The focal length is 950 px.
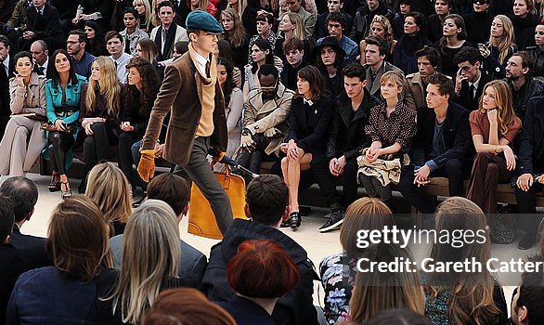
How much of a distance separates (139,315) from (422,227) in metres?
4.06

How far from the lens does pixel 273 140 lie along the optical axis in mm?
7779

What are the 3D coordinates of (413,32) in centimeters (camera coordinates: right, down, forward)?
(127, -116, 852)

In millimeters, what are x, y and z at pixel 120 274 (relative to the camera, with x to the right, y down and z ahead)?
(-508, 374, 3158)

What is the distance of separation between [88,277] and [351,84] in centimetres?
444

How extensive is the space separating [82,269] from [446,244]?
1.38 m

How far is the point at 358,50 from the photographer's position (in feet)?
29.0

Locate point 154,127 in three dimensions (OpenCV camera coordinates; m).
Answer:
(-0.75, -0.22, 6.02)

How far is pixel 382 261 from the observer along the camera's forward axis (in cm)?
319

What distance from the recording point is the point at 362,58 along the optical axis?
833cm

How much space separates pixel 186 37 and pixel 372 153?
3152 mm

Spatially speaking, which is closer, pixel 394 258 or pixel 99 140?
pixel 394 258

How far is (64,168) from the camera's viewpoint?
859cm

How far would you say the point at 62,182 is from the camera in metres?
8.42

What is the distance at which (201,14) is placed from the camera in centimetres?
581

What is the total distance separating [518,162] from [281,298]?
4.07m

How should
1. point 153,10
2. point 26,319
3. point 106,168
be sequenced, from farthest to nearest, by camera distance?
point 153,10
point 106,168
point 26,319

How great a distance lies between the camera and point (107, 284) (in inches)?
124

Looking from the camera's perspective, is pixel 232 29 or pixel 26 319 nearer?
pixel 26 319

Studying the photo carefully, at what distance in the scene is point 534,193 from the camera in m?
6.85

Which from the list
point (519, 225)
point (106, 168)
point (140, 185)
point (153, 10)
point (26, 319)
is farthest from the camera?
point (153, 10)

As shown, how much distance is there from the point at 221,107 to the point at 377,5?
12.1 feet

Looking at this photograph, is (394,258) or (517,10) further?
(517,10)
